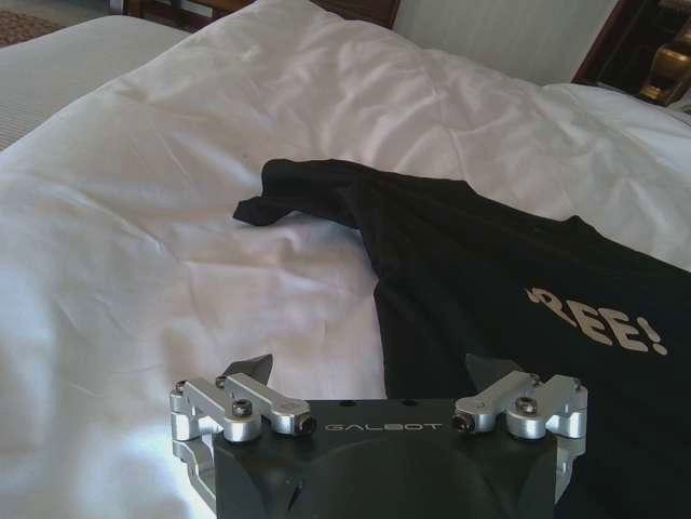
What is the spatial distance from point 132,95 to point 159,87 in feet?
0.164

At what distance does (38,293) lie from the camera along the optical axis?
9.26 inches

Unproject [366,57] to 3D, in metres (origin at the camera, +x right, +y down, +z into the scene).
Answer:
(0.046, -0.482, 0.985)

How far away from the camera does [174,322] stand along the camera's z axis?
27.0 cm

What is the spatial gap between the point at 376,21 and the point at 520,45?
124.2 cm

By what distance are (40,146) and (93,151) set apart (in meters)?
0.035

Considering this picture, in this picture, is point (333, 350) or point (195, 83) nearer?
point (333, 350)

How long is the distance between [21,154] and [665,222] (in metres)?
0.874

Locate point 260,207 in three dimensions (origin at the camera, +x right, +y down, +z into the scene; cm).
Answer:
(-7.6, -5.1, 37.4)

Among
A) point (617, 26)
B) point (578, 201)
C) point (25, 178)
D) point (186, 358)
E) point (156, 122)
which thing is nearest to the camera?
point (186, 358)

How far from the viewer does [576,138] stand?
96.7cm

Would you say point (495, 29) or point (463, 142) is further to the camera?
point (495, 29)

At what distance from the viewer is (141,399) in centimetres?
22.4

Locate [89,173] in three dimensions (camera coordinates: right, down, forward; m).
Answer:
(-0.190, -0.068, 0.311)

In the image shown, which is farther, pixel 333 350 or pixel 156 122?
pixel 156 122

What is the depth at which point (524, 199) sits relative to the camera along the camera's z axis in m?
0.599

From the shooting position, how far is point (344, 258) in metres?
0.378

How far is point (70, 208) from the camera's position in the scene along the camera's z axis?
28.0 cm

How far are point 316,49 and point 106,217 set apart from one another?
2.602ft

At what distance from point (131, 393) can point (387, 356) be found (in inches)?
6.15

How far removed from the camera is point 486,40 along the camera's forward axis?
3.163 metres

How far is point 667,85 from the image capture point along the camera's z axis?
212.4 cm

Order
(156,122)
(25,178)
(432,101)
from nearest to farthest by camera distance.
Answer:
(25,178)
(156,122)
(432,101)
